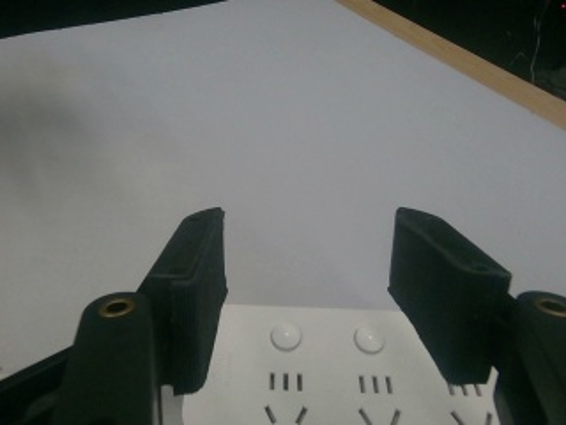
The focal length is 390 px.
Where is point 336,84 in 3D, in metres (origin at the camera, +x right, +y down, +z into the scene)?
(0.060, -0.144, 0.435)

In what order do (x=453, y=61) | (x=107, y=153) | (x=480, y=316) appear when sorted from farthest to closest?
(x=453, y=61), (x=107, y=153), (x=480, y=316)

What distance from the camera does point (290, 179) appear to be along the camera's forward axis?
32.1 centimetres

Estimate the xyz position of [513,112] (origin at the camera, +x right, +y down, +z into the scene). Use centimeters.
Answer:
(25.0, -10.8, 42.5)

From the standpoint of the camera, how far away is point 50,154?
1.032 feet

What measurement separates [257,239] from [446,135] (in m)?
0.231

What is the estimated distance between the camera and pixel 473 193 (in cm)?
33.1

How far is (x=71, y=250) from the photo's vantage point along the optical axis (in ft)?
0.833

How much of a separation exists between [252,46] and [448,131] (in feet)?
0.838

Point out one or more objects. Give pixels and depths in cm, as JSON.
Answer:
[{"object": "power strip", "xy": [335, 363], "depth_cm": 18.8}]

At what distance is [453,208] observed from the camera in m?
0.317

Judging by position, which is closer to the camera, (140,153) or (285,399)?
(285,399)

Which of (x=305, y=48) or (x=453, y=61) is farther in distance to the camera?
(x=453, y=61)

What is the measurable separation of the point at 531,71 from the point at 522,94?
1.774 metres

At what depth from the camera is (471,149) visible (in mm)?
373

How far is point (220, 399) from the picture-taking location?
0.172 metres

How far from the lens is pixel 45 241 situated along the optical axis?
25.6cm

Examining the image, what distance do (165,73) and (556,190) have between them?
400 mm
